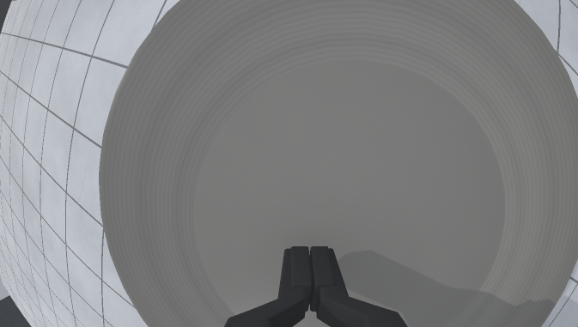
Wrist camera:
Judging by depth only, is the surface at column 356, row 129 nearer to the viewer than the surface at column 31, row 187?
yes
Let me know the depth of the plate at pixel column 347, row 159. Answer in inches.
About 3.6 inches from the camera.
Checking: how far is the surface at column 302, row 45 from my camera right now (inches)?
The surface at column 302, row 45 sits about 3.5 inches away.
